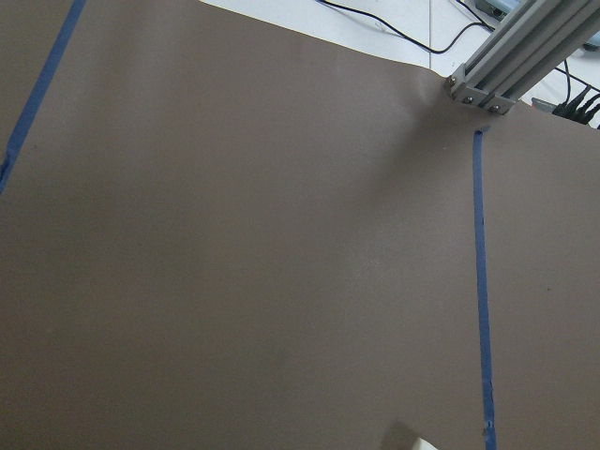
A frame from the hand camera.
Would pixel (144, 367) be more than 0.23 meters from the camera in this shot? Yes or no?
yes
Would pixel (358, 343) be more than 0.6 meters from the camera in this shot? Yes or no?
no
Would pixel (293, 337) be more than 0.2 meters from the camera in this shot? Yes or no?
yes
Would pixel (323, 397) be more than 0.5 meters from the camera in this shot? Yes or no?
no
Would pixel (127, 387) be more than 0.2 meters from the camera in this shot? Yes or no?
yes
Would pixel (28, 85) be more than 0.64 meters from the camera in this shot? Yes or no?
no
